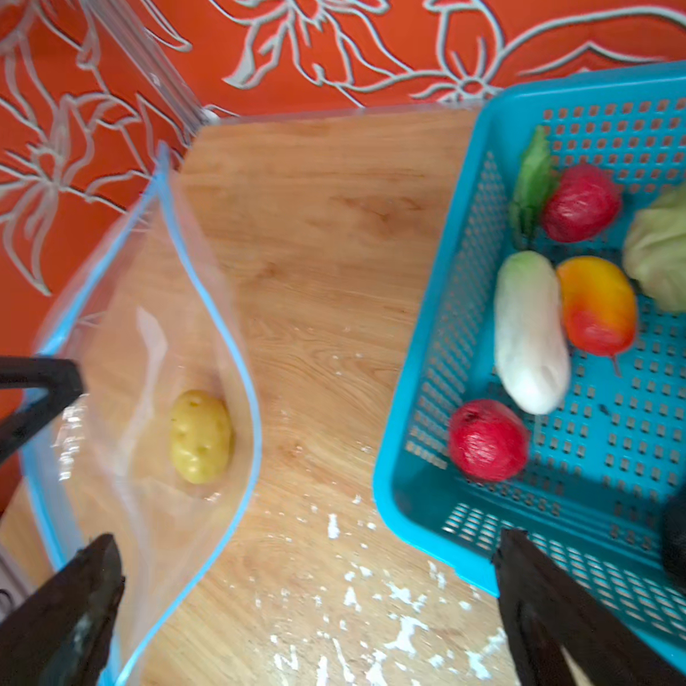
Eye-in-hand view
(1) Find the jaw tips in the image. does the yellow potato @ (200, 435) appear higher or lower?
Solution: Higher.
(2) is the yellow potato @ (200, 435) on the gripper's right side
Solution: No.
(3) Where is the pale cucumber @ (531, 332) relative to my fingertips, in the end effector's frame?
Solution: Right 18.1 cm / down 5.1 cm / forward 20.9 cm.
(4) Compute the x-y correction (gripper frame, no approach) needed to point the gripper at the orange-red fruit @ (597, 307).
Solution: Right 22.5 cm / down 3.0 cm.
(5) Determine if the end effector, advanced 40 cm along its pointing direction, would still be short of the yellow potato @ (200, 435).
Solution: No.
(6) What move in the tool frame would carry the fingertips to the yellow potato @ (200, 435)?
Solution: Left 11.5 cm / down 19.7 cm / forward 26.6 cm.
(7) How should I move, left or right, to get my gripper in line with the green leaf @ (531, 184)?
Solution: Right.
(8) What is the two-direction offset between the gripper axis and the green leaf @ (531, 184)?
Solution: Right 19.6 cm / up 4.4 cm.
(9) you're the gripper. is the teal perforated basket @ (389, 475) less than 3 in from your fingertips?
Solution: No.
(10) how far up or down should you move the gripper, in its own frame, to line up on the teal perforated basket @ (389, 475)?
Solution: Down 11.2 cm.
